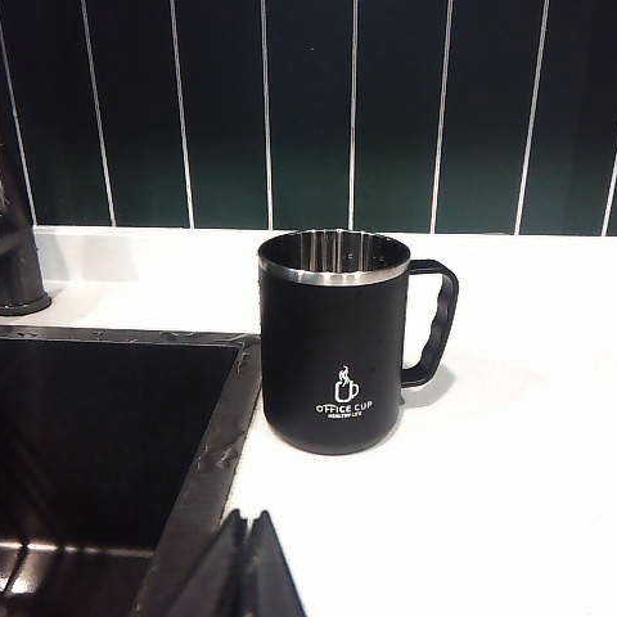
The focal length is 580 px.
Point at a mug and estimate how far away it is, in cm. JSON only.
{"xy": [336, 345], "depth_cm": 29.9}
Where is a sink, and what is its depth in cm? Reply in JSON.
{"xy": [61, 426], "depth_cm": 48.5}
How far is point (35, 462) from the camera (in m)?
0.500
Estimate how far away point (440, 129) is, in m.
0.515
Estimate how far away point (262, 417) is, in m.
0.369
